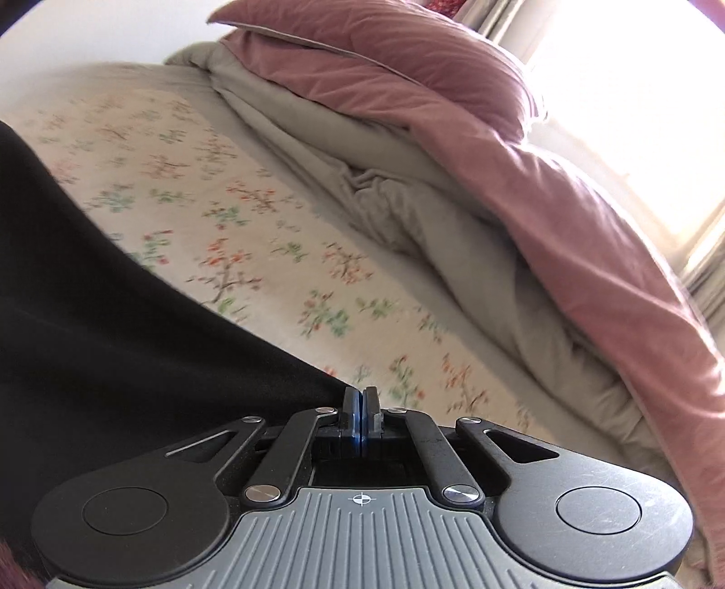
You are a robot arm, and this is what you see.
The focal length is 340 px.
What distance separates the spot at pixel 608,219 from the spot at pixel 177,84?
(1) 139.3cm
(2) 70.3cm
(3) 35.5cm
2
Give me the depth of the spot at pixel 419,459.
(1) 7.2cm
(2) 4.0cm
1
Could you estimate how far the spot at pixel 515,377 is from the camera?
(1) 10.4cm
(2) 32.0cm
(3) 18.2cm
2
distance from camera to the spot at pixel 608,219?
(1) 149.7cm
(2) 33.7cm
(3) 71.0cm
2
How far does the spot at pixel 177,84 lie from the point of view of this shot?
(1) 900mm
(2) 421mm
2
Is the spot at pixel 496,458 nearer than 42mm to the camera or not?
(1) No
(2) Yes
1
